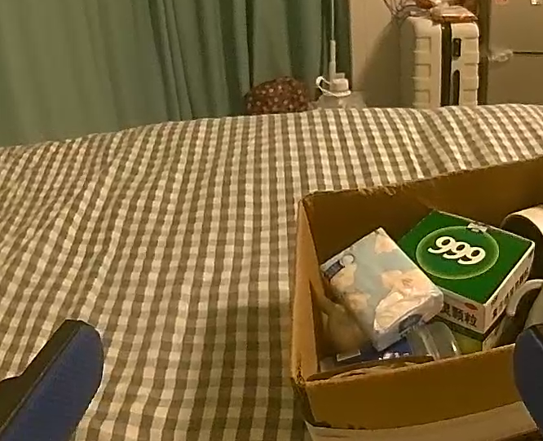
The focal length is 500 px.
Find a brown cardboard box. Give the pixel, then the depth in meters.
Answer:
[433, 396], 0.240 meters

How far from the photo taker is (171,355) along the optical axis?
406 mm

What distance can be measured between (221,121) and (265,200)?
0.740 ft

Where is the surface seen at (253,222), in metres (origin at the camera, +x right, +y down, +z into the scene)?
(-0.019, 0.003, 0.541)

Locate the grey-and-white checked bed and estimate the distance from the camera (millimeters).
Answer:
(164, 262), 507 millimeters

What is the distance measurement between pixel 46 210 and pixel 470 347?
514mm

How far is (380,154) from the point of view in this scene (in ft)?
2.019

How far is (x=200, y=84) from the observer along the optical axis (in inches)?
94.09

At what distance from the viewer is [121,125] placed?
6.030 ft

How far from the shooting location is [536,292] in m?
0.318

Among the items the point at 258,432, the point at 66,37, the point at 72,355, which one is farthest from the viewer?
the point at 66,37

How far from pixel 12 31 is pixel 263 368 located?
3.746 feet

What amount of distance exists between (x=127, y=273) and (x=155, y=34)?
198.9cm

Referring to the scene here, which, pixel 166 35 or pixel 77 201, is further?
pixel 166 35

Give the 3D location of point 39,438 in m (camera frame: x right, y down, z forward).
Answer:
(-0.045, 0.042, 0.083)

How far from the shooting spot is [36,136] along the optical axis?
4.081 feet

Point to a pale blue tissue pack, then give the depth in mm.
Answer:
(380, 290), 310 mm

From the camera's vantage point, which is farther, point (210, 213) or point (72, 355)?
point (210, 213)

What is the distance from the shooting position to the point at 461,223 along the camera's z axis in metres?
0.364

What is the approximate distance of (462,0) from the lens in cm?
182.5
